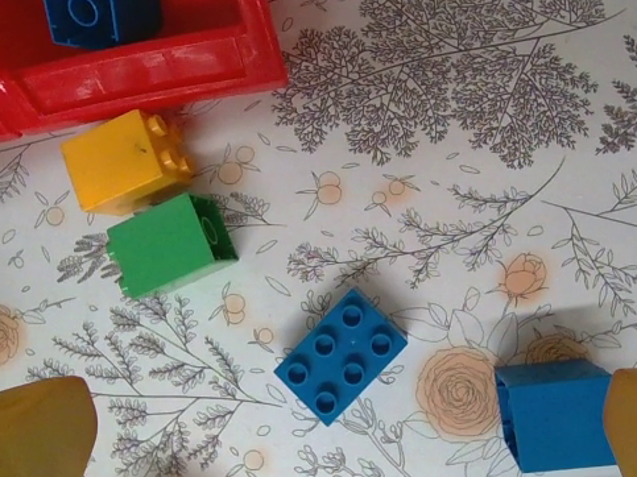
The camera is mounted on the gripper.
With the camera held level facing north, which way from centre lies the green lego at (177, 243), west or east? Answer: west
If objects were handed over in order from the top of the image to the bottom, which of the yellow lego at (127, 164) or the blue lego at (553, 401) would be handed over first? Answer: the yellow lego
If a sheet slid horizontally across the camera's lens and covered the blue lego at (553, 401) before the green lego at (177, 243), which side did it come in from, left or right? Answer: right
